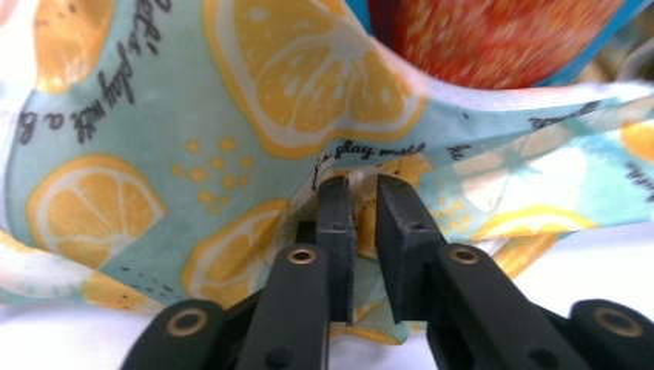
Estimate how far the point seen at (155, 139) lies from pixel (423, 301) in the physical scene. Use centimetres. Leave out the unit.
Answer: 7.5
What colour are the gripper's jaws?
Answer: The gripper's jaws are black.
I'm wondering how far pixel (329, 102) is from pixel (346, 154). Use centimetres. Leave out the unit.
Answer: 1.6
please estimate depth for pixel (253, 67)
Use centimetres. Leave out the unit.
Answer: 7.5
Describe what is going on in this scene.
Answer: A gripper is closed in on a crumpled piece of fabric printed with citrus slices and cursive writing. The fabric lies on a pale surface. Behind it, at the top, is part of something with a textured red area and a blue edge.
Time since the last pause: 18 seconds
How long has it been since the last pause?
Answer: It has been 18 seconds since the last pause.
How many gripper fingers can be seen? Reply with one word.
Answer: Two
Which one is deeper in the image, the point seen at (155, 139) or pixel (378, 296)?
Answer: pixel (378, 296)
